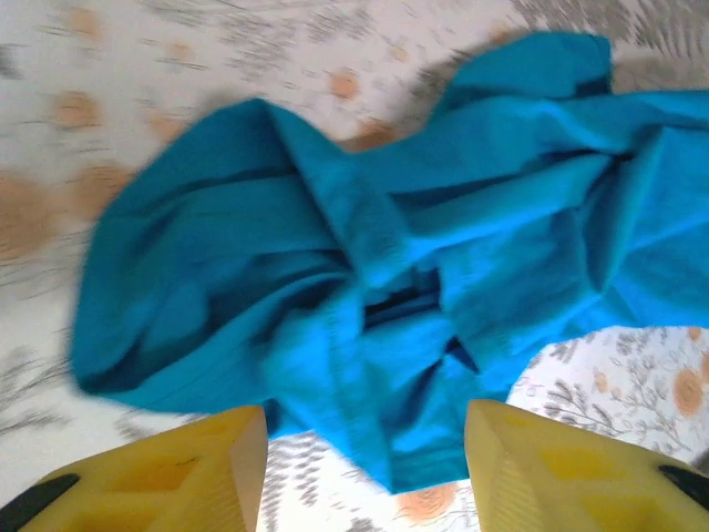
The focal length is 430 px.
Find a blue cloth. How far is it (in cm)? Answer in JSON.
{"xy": [358, 294], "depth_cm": 19.4}
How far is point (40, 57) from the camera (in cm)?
19.2
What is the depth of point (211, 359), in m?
0.19
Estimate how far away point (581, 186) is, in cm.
25.2
